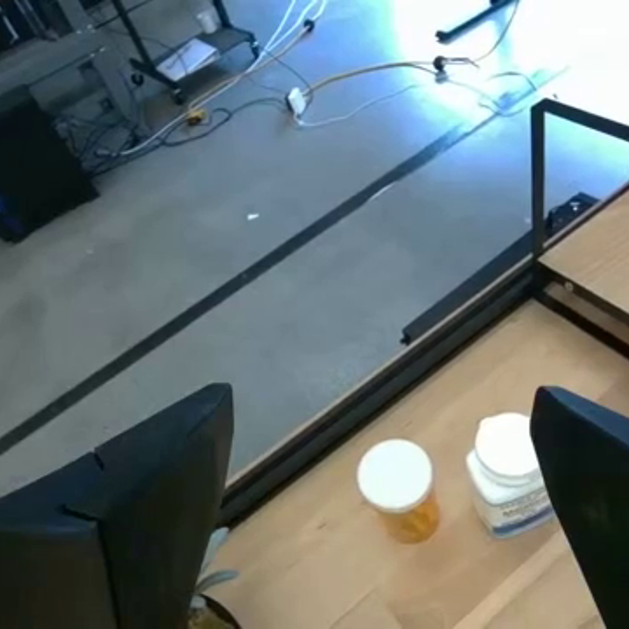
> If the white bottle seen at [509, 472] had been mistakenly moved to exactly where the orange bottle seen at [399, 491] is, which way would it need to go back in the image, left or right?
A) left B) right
B)
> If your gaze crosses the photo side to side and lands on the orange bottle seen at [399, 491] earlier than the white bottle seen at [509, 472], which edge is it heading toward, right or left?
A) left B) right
B)
